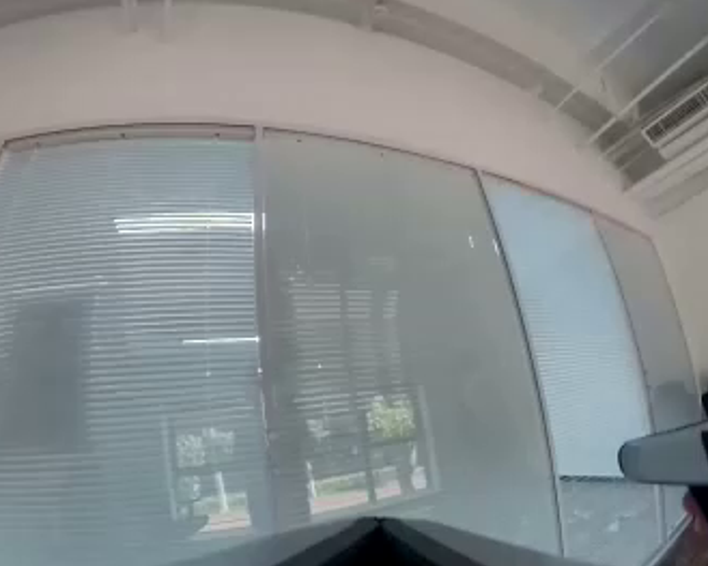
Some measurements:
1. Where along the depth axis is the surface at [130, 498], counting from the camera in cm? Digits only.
53.4
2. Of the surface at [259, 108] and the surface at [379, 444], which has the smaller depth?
surface at [379, 444]
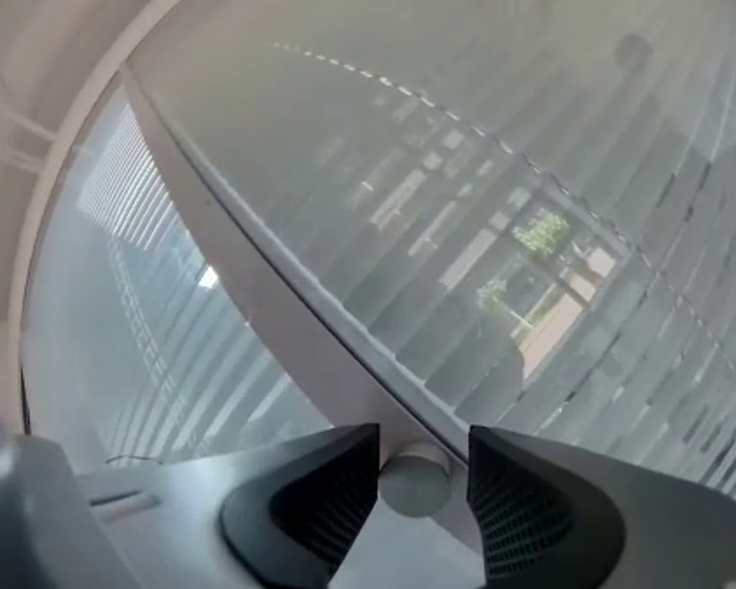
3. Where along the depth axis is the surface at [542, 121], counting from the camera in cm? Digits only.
10.9
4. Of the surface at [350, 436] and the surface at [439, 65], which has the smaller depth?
surface at [350, 436]
